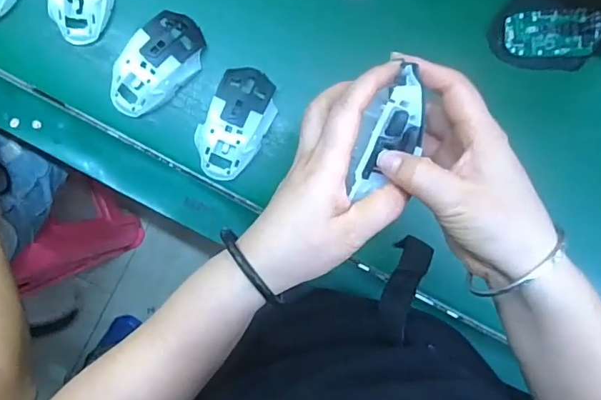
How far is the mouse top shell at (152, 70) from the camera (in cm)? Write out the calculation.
Edges: (112, 105), (195, 22)
Physical size ≈ 12.1 cm
Size in the image = √((195 - 112)² + (105 - 22)²) = 117 px
Focal length ≈ 480 px
Depth = focal length × physical size / size in the image = 480 × 12.1 / 117 = 49.6 cm
